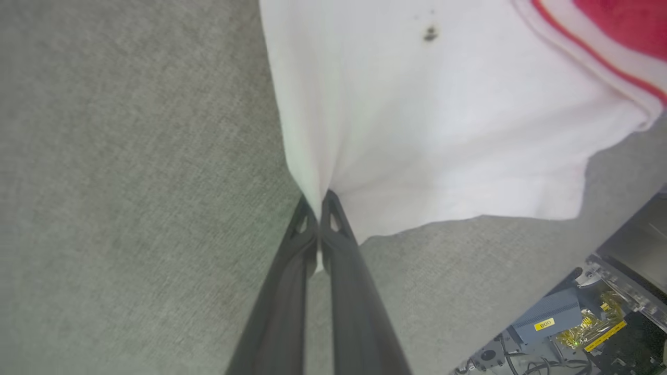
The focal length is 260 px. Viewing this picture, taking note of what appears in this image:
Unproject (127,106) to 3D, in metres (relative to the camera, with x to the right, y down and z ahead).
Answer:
(-0.079, -0.028, 0.096)

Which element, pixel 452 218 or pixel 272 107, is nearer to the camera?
pixel 272 107

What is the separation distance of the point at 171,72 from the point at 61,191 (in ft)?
0.256

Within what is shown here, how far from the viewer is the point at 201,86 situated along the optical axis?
0.305 ft

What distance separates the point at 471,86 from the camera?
0.308 ft

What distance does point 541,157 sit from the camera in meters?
0.105

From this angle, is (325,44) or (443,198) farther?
(443,198)

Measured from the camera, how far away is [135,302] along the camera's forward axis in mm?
126

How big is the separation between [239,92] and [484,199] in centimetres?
11.2

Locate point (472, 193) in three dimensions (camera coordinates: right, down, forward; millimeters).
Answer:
(61, 6, 112)

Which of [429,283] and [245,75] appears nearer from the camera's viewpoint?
[245,75]

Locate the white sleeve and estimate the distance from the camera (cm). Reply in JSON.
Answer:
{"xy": [443, 120], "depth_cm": 9.8}

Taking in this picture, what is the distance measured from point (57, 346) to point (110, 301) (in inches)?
2.62

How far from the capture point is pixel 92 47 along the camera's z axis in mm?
89

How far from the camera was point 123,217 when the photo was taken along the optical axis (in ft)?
0.363

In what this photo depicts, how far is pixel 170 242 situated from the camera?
0.114 m

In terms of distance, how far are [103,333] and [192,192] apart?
0.360 feet

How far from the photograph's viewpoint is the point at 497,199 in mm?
114
